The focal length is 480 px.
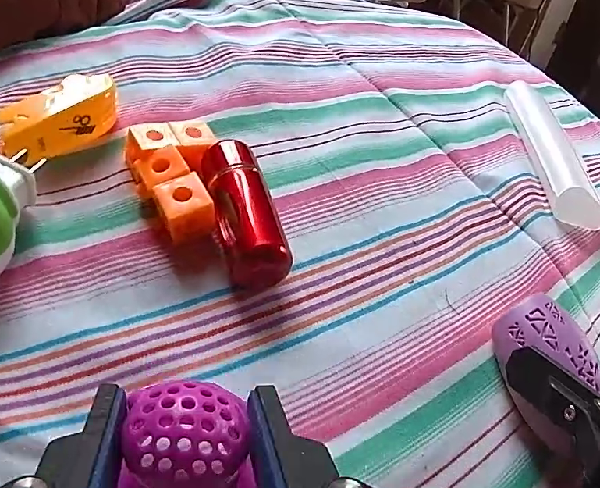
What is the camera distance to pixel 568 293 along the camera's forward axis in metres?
0.241

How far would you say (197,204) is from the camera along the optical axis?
18.9 centimetres

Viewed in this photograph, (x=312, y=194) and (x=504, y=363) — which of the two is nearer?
(x=504, y=363)

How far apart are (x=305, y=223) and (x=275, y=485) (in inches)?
6.27

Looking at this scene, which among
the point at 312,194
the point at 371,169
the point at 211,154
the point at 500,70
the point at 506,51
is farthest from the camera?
the point at 506,51

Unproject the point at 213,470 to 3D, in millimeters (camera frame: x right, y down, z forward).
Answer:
(-16, 47, 91)

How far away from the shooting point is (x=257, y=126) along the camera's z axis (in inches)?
10.62

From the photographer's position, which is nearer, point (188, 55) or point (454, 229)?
point (454, 229)

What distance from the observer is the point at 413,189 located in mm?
272

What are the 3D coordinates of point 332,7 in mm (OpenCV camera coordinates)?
(44, -236, 442)

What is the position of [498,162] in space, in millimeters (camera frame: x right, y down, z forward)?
(143, -57, 316)

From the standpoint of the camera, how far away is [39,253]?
17.3 cm

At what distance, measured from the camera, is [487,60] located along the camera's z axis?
1.545 feet

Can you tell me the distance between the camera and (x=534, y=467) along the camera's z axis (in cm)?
17.0

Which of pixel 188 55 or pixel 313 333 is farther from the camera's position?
pixel 188 55

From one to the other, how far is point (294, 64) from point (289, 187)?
13.5cm

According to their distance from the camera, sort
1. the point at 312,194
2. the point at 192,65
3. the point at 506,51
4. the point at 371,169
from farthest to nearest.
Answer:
the point at 506,51, the point at 192,65, the point at 371,169, the point at 312,194

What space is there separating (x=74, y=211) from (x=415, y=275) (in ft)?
0.526

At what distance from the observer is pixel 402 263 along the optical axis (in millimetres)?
228

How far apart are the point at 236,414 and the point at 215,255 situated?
0.344 feet

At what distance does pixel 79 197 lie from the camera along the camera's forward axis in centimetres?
20.2

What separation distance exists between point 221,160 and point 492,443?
16.8 centimetres

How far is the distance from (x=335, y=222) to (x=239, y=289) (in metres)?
0.067
